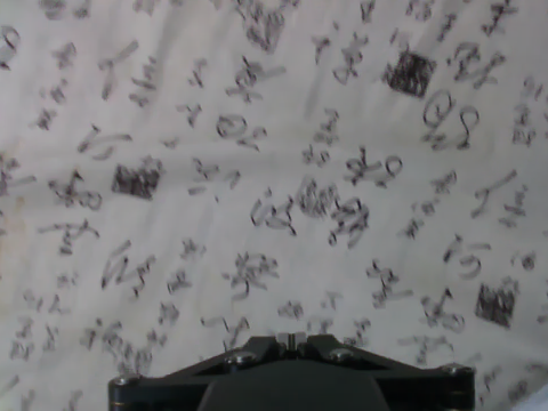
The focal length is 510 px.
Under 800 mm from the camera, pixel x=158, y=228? Yes
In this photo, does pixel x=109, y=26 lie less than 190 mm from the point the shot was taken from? No
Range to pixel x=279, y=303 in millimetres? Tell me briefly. That's 383 mm.
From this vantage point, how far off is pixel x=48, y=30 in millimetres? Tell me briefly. Depth: 364 mm.
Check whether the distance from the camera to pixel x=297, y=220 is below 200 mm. No
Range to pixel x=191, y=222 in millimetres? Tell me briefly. Depth: 377 mm.
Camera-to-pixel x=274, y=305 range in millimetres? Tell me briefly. It's roughly 383 mm from the lens.
